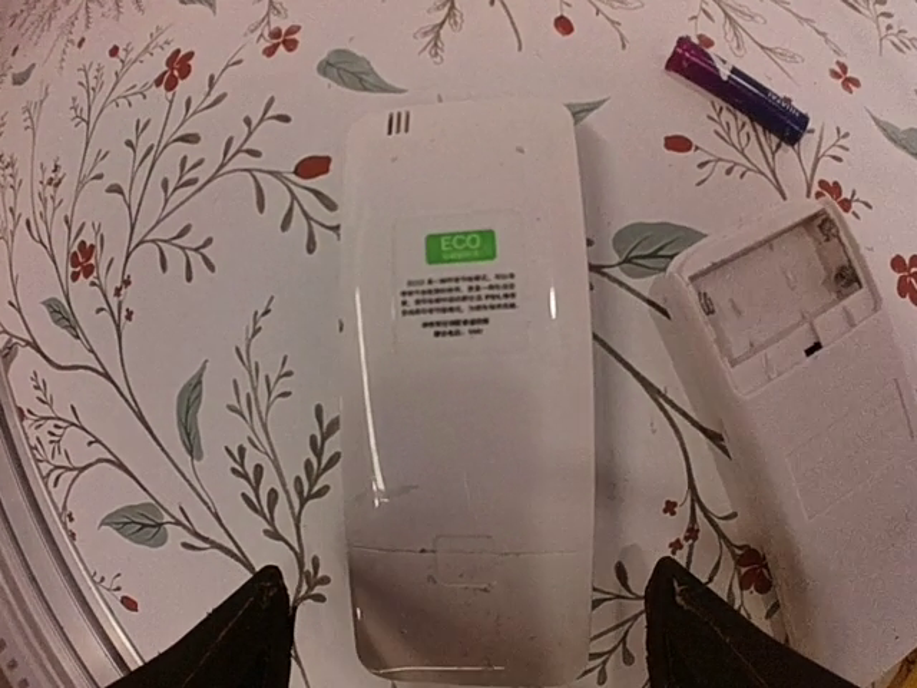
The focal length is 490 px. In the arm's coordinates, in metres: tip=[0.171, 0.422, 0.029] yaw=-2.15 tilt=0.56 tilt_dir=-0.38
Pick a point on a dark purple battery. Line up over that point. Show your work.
Dark purple battery: pixel (698, 65)
Going straight down, the gripper lands at: (468, 588)
Gap right in the image: about 0.065 m
Gap up in the image: about 0.127 m
Image right, in the arm's axes = (cos(yaw), sin(yaw)) = (cos(-2.15), sin(-2.15)) = (-0.547, -0.837)
Image up, in the arm's axes = (-sin(yaw), cos(yaw)) = (0.837, -0.547)
Move = gap right * image right + gap up * image up = 0.065 * (-0.547, -0.837) + 0.127 * (0.837, -0.547) = (0.071, -0.124) m
New position = tip + move = (0.171, 0.422) + (0.071, -0.124) = (0.242, 0.298) m
Length of the move = sqrt(0.071^2 + (-0.124)^2) = 0.143 m
Lined up before moving (within 0.02 m)? 0.143 >= 0.02, so no
